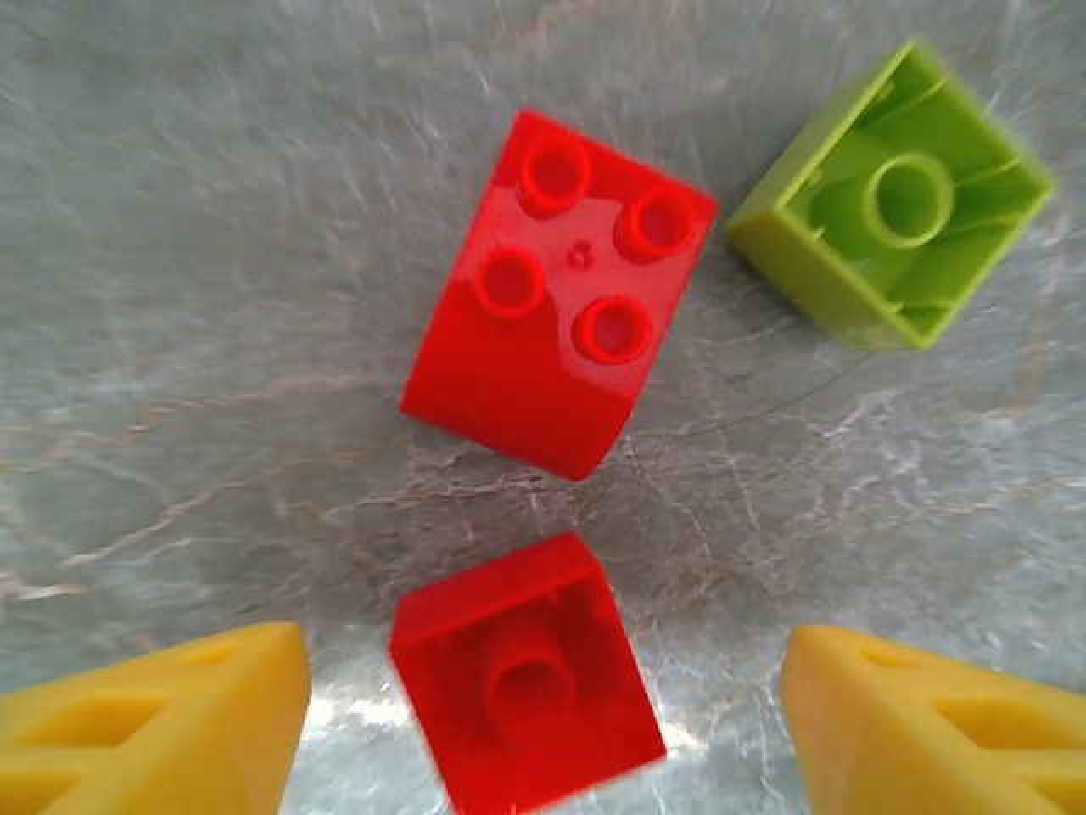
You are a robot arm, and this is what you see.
the red lego at pixel (570, 272) - width:
3.1 centimetres
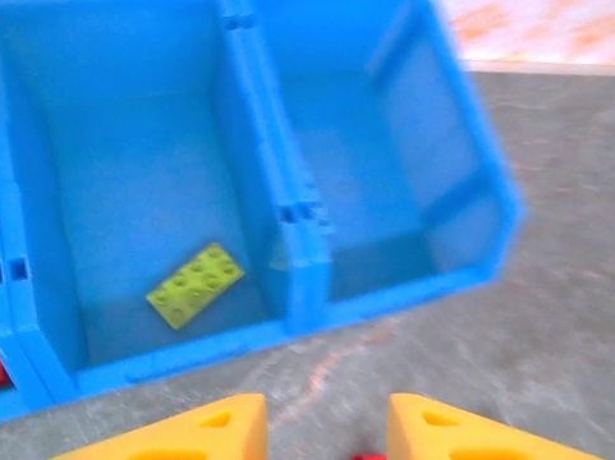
the lime-green studded plastic brick - width:
3.2 centimetres
